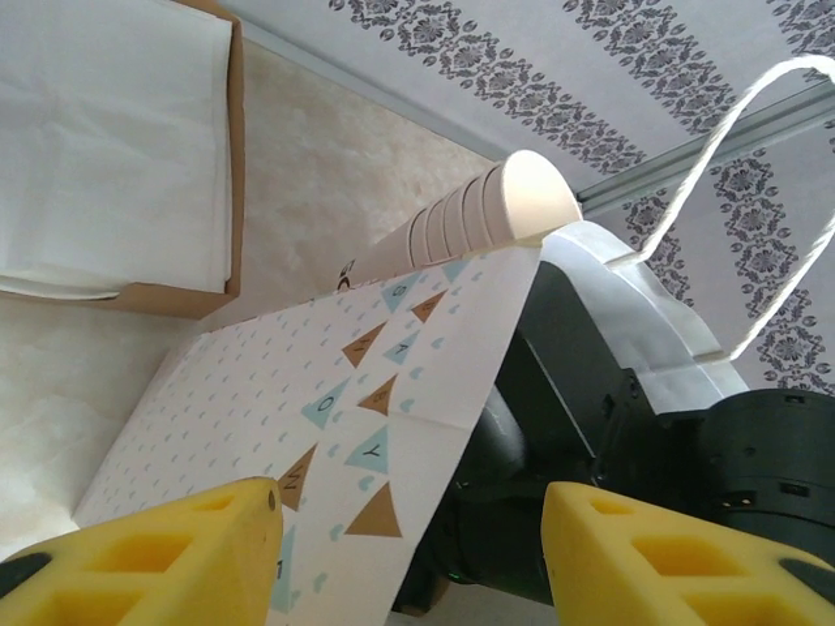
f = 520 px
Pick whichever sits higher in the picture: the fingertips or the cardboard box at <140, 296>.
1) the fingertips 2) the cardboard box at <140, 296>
2
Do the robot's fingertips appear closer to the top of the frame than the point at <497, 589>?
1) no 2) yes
2
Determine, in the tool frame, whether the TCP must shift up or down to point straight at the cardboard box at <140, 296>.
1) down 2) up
1
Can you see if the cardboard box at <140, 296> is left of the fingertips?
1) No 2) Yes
2
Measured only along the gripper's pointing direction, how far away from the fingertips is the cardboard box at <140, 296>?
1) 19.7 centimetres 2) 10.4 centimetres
1
